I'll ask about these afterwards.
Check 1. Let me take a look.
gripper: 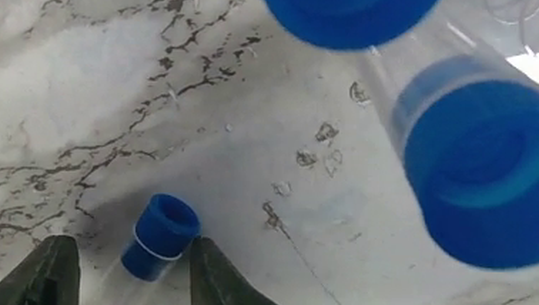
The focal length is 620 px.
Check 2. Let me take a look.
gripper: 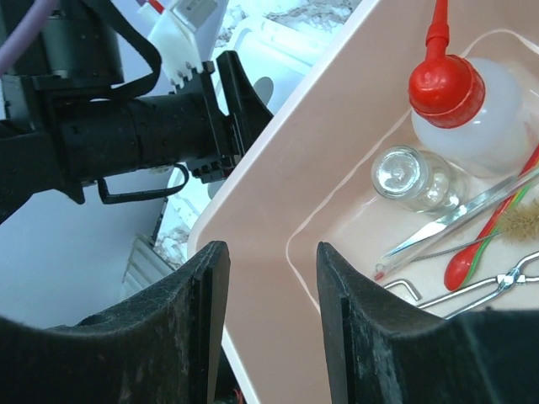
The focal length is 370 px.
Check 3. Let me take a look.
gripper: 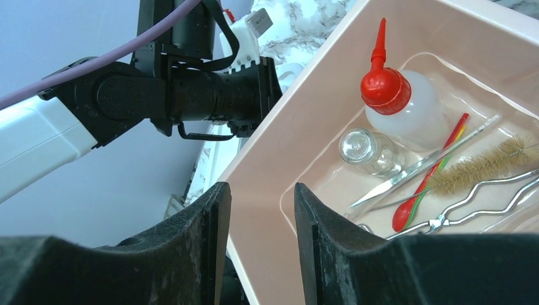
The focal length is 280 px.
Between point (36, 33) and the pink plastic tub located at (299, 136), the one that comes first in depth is the pink plastic tub located at (299, 136).
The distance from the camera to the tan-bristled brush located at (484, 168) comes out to 10.6 inches.
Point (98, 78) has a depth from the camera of 8.9 inches.
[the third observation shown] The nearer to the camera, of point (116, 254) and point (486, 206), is point (116, 254).
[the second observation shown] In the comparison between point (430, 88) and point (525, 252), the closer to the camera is point (430, 88).
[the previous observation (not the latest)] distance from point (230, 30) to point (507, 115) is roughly 16.6 inches
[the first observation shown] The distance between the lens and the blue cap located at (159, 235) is 5.6 inches.
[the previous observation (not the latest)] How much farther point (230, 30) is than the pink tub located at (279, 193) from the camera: 8.9 inches.
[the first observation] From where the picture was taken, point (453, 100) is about 2.0 inches away.
